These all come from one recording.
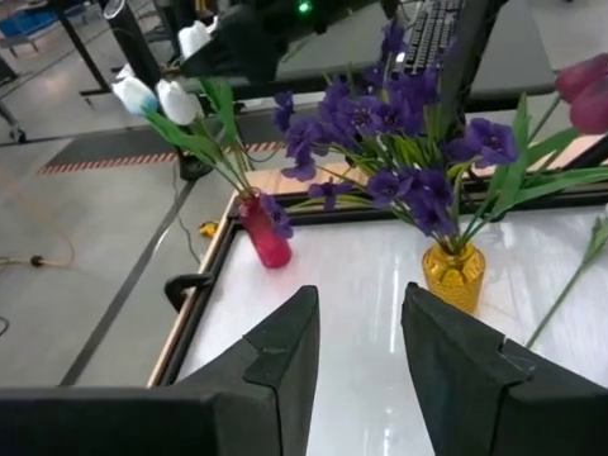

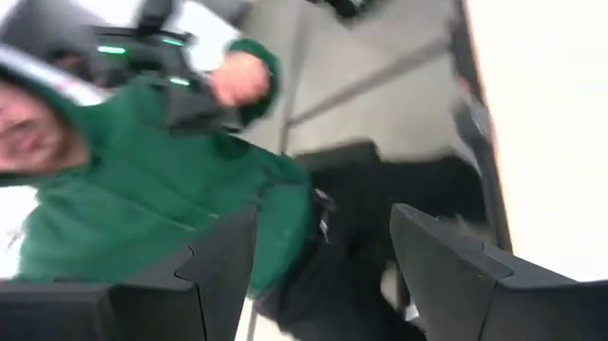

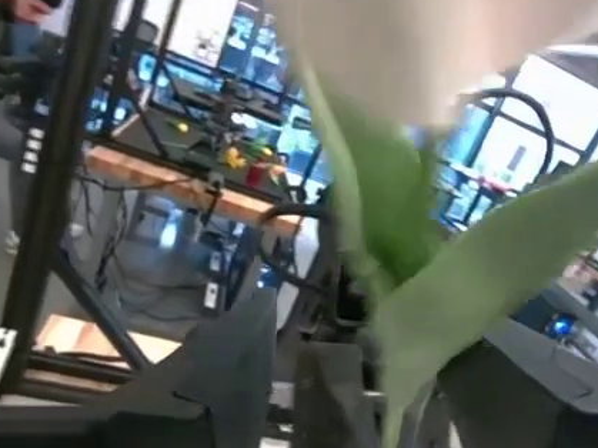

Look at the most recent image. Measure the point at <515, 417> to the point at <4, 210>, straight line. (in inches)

Approximately 114.0 inches.

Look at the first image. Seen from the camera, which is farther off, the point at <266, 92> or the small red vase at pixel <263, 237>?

The point at <266, 92>, it's more distant.

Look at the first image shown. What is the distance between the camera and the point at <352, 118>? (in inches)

The depth is 10.5 inches.

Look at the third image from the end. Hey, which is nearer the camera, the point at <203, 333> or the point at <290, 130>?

Closer: the point at <290, 130>

